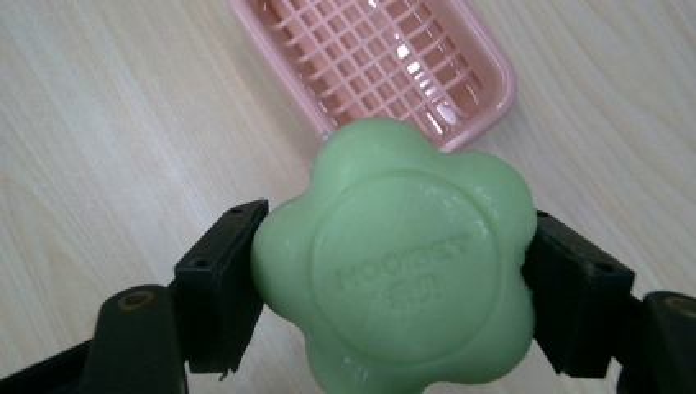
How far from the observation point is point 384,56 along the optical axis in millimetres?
166

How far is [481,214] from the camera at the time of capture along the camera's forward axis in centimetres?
6.8

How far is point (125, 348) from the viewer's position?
53mm

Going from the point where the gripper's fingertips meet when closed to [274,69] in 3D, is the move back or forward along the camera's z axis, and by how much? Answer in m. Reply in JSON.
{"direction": "forward", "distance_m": 0.035}

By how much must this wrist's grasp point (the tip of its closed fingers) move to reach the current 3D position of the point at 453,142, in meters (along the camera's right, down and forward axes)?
(0.036, -0.030, 0.038)

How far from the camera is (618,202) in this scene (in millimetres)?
182

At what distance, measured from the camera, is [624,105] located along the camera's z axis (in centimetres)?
18.3

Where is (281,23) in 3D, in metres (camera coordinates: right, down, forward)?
(-0.031, -0.080, 0.165)

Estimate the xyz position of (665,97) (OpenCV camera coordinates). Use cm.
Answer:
(16.4, -5.1, 18.3)

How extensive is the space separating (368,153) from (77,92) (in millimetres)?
184

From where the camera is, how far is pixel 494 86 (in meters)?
0.153

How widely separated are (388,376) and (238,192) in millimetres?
132

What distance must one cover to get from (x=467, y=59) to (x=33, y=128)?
0.214m

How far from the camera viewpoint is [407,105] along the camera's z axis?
16.6 centimetres

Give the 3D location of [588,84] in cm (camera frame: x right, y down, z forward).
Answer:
(12.5, -5.8, 18.4)

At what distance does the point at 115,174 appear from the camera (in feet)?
0.584

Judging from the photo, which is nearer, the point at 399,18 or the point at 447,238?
the point at 447,238

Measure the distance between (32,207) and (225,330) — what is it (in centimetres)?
17.3

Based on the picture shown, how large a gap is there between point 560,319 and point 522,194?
26mm

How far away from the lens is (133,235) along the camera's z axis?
0.581ft

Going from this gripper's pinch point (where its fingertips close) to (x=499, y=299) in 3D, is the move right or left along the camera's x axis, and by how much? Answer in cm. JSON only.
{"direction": "right", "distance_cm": 2.1}

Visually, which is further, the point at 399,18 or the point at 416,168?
the point at 399,18

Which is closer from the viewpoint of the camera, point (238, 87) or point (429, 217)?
point (429, 217)

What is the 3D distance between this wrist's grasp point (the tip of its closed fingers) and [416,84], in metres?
0.083
